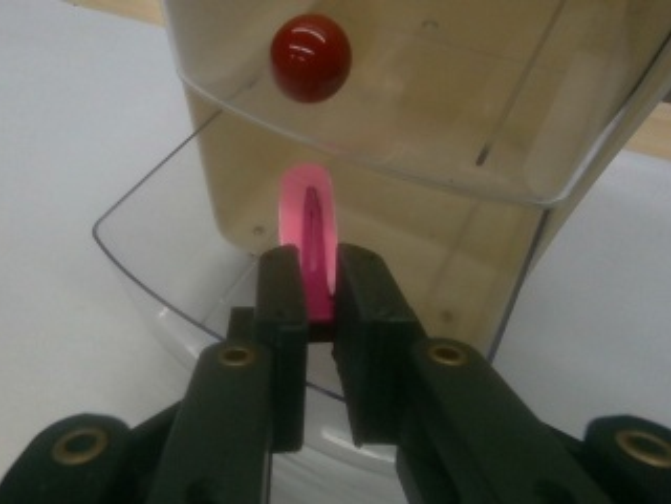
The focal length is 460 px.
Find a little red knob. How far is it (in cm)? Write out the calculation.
Pixel: (309, 47)
Edges: (271, 58), (351, 58)
Size in pixels = 351 - 271 = 80 px
True size ~ 1.6 cm
Depth = focal length * true size / size in pixels = 460 * 1.6 / 80 = 9.2 cm
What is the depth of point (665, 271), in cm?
22.0
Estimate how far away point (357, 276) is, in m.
0.090
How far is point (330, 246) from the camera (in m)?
0.112
